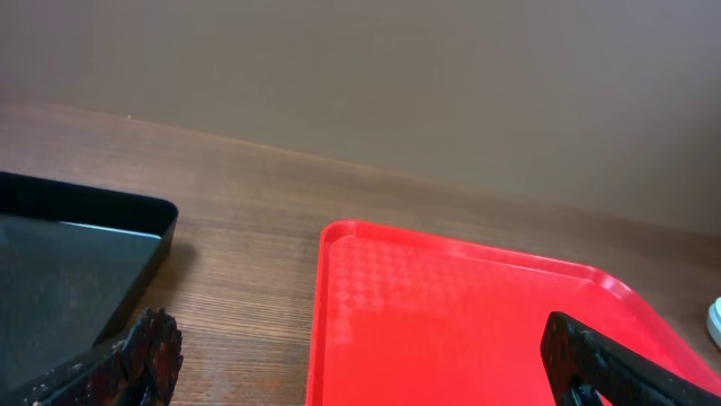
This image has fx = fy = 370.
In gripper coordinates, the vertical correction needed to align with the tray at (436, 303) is 18.2 cm down.
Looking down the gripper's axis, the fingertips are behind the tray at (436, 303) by 21.8 cm.
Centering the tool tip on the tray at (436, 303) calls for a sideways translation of 7.7 cm right.
